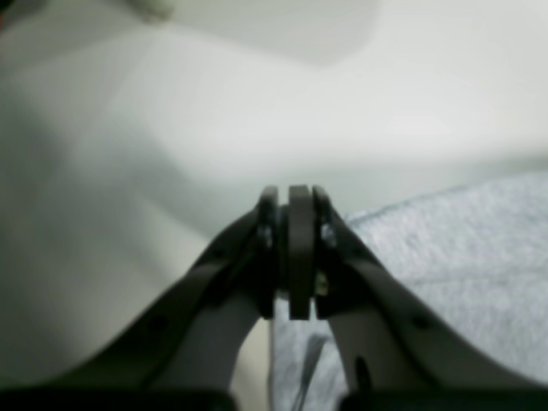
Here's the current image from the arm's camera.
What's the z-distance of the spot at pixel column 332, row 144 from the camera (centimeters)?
25.3
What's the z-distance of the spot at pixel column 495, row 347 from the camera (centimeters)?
20.8
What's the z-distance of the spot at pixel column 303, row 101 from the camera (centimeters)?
26.3
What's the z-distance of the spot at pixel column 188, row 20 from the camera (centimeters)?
29.9
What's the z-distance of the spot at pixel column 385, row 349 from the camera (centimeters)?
6.1
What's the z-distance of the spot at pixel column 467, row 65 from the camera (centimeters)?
23.5
